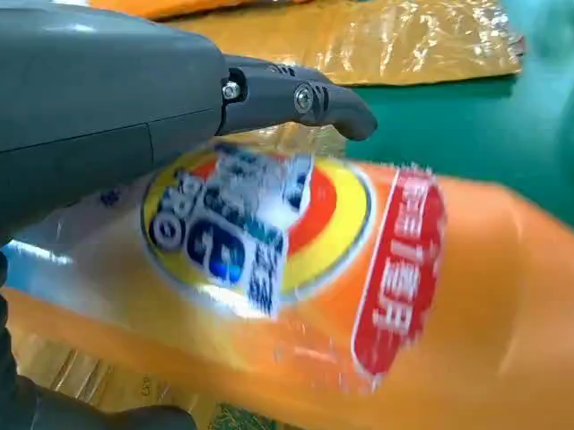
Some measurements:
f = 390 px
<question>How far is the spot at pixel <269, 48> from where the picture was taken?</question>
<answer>33.4 cm</answer>
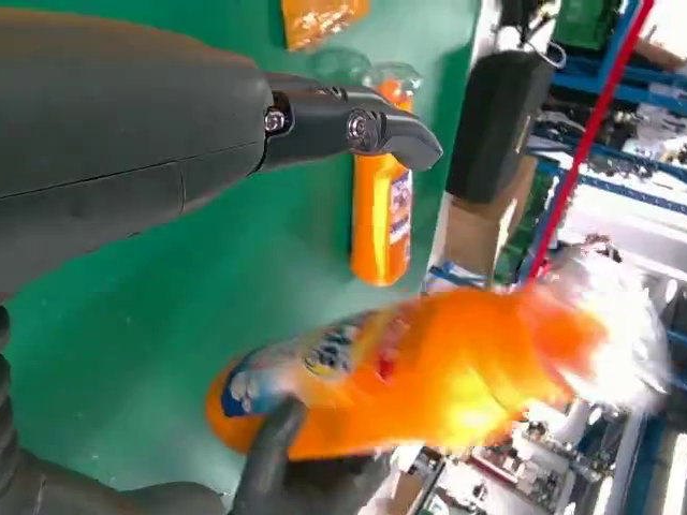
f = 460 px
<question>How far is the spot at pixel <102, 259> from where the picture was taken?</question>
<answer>33.0 cm</answer>
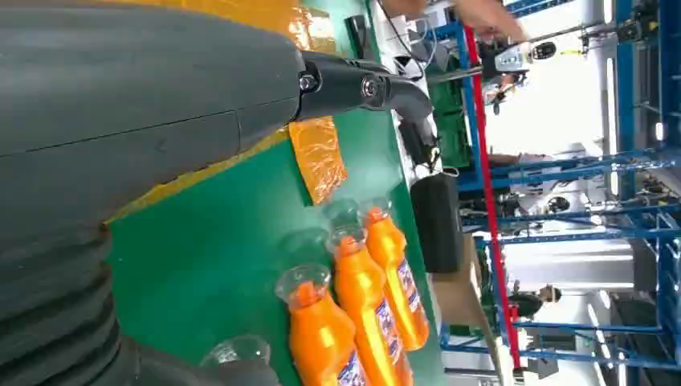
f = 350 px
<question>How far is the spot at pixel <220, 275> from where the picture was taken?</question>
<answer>33.9 cm</answer>
